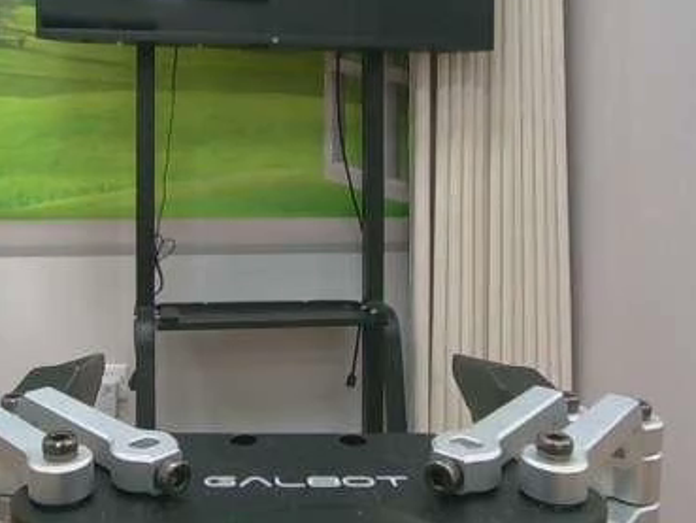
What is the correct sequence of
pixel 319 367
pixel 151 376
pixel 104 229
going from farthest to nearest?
pixel 319 367, pixel 104 229, pixel 151 376

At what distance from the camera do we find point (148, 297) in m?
1.569

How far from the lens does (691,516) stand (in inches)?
59.64

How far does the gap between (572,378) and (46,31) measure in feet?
4.415

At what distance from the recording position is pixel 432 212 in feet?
5.655

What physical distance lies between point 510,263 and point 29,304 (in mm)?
1116

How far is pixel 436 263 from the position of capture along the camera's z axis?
1722mm

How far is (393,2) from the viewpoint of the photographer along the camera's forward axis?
1540 millimetres

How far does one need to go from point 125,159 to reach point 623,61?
1112mm

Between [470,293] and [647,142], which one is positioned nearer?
[647,142]

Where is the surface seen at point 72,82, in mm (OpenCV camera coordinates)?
(-637, -415, 1618)

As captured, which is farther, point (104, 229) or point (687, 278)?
point (104, 229)

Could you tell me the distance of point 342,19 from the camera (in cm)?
151.6

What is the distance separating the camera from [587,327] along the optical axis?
5.888ft

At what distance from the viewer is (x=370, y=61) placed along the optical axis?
5.451 feet

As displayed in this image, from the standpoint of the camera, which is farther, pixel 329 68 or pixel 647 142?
pixel 329 68

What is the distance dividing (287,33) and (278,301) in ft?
2.055

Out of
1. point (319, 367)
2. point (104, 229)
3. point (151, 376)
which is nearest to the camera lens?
point (151, 376)

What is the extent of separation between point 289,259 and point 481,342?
48.1 cm

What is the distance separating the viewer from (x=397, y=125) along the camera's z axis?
1809 millimetres

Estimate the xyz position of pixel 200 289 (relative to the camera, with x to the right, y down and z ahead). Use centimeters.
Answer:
(-35.2, 6.7, 174.1)

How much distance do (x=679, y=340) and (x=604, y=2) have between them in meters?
0.731

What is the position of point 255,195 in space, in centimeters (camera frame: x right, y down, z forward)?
(-22.3, -15.9, 174.8)
